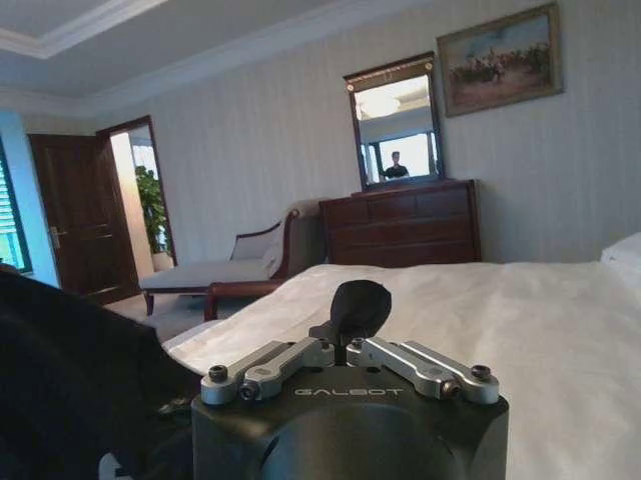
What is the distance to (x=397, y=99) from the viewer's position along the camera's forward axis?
314.5 cm

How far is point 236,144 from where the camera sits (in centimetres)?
387.5

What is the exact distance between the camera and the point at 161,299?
4.282m

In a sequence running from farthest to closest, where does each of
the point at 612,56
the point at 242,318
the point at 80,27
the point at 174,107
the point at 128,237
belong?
the point at 128,237 > the point at 174,107 > the point at 80,27 > the point at 612,56 > the point at 242,318

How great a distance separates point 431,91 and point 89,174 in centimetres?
380.0

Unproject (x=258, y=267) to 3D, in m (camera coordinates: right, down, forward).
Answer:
(-0.471, 0.198, 3.245)

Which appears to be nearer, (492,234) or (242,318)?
(242,318)

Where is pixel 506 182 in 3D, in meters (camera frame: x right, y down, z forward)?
(1.432, -0.461, 2.937)

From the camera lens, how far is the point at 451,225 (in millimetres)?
2696

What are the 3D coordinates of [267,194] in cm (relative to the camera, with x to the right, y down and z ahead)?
(-46.7, -47.7, 381.6)

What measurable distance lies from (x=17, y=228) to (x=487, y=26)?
4.801 meters

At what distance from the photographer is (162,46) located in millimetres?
3518

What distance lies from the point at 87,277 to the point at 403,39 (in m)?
4.034

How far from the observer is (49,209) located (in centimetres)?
407.8

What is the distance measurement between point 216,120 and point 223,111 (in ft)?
0.400

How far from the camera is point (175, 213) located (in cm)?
434.3

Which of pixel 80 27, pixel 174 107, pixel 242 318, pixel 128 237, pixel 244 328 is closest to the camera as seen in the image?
pixel 244 328

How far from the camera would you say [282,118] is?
11.881ft

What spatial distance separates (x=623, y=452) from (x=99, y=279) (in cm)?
498.6

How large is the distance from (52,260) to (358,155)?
10.968 feet

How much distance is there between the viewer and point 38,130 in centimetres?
408.5

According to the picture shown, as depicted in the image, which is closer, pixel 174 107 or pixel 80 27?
pixel 80 27

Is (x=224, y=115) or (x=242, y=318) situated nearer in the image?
(x=242, y=318)
